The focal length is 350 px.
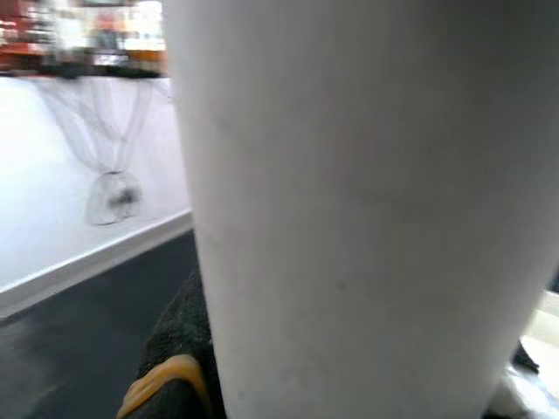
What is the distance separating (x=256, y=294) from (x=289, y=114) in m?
0.027

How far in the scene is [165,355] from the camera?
6.6 cm

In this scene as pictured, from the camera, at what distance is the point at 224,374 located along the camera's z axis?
6.5cm

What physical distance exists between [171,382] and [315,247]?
1.49 inches

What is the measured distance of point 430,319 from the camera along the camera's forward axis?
49 millimetres

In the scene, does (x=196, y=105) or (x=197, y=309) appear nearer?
(x=196, y=105)

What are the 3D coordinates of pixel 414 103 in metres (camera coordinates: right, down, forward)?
(0.014, -0.011, 0.038)

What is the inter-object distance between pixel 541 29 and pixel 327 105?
2.2 centimetres

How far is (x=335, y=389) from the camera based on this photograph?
0.178ft

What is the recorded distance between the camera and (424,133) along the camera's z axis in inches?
1.55

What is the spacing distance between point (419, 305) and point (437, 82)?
0.028 meters

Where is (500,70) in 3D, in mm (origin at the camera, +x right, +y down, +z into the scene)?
(23, -14, 37)

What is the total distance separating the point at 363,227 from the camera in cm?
4.4

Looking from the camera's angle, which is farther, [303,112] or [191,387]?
[191,387]

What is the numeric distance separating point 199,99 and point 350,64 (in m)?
0.021

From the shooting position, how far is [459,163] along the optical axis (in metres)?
0.040

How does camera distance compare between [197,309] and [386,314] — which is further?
[197,309]

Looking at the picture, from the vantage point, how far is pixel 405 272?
0.046 m

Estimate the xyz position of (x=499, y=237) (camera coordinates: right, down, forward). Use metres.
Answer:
(0.028, 0.004, 0.045)

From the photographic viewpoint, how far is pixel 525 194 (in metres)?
0.044
